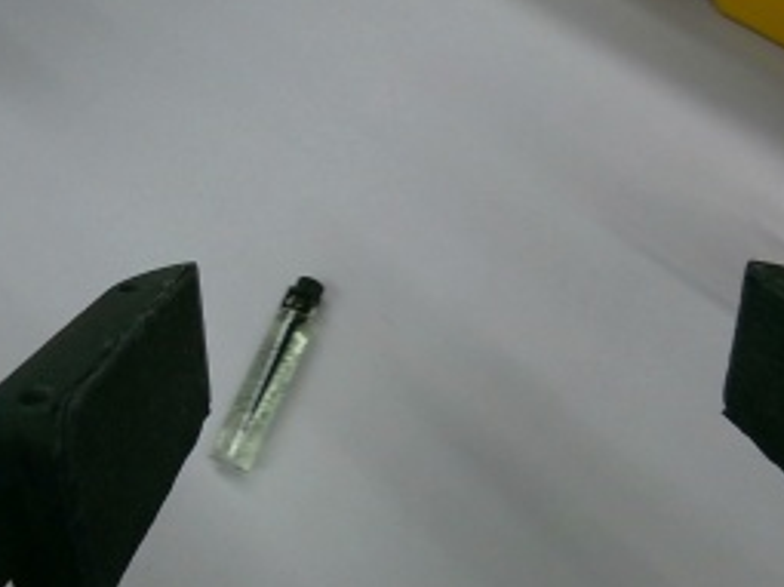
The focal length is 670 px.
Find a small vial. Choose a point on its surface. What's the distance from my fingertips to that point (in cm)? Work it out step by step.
Where the fingertips would meet: at (463, 293), depth ≈ 11.2 cm
Small vial: at (275, 370), depth ≈ 17.3 cm
Forward = object depth - fingertip depth = 17.3 - 11.2 = 6.1 cm
Right of the fingertips ≈ -4.4 cm
Down from the fingertips ≈ 2.4 cm
Total distance = sqrt(forward^2 + right^2 + down^2) = sqrt(6.1^2 + (-4.4)^2 + 2.4^2) = 7.9 cm
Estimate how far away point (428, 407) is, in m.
0.170
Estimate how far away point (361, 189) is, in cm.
20.4
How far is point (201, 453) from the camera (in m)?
0.164
